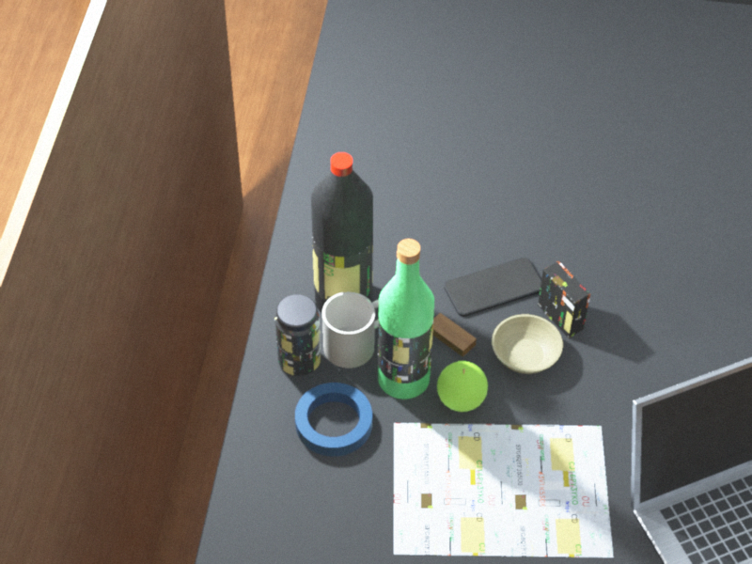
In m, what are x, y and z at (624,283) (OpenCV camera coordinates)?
(0.384, 0.002, 2.351)

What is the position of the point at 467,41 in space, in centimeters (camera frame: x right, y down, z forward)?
(16.2, -42.3, 268.2)

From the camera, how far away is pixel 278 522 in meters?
2.089

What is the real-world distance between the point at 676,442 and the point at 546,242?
0.473 meters

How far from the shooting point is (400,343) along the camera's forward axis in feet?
6.917

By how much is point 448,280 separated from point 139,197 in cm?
52.0

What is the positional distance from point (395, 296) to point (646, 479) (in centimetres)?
42.2

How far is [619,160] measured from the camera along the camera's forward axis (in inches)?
98.83

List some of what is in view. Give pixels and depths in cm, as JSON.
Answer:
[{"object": "phone", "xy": [493, 287], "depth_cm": 233.4}]

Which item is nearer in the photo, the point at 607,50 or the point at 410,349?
the point at 410,349

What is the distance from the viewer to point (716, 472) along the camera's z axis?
6.942 feet

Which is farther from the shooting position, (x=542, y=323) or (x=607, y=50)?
(x=607, y=50)

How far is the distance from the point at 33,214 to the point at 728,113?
49.02 inches

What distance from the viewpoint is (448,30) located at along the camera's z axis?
270.0 cm

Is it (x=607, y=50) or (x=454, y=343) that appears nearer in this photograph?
(x=454, y=343)

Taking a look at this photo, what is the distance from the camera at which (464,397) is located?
84.90 inches

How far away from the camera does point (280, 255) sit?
7.809ft

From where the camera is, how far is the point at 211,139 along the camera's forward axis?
297.7 cm
